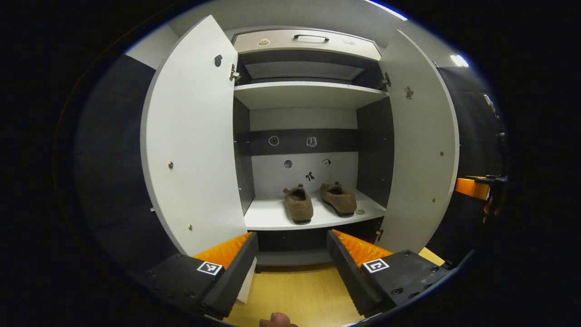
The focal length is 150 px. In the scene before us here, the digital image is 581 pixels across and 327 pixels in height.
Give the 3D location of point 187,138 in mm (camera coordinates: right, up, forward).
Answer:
(-145, 42, 164)

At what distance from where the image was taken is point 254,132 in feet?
2.007

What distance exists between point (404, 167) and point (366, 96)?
0.305 m

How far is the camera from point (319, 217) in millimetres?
423

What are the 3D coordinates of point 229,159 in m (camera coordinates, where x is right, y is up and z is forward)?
(-0.144, 0.016, 0.325)

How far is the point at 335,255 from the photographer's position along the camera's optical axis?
0.341ft

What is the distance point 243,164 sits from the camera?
493 mm

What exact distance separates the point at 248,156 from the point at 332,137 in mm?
382

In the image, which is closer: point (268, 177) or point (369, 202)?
point (369, 202)

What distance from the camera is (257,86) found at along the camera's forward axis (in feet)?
1.174

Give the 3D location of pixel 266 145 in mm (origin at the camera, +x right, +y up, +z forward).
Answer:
(-103, 98, 624)

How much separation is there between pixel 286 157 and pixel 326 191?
0.244m

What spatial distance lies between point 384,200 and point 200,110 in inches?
23.34

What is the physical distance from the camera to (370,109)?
0.492m

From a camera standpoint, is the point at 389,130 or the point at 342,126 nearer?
the point at 389,130

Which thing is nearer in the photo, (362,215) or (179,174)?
(179,174)

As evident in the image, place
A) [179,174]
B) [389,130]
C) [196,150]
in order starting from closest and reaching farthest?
[179,174] → [196,150] → [389,130]

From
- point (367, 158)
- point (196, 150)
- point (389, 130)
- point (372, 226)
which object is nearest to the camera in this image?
point (196, 150)

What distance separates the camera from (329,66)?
0.464m

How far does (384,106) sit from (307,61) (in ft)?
1.162

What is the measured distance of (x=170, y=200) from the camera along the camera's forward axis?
12.2 centimetres

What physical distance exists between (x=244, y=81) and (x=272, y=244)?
767 millimetres

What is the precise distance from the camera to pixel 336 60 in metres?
0.404
